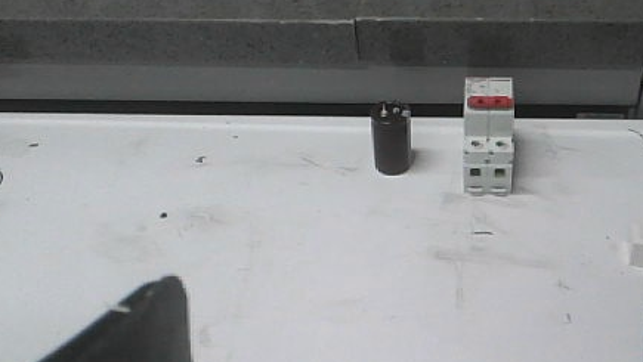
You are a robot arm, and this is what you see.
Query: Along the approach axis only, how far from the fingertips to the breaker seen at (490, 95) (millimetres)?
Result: The breaker seen at (490, 95) is 405 mm ahead.
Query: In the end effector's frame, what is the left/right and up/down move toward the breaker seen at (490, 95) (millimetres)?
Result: Move the gripper 52 mm right and 91 mm down.
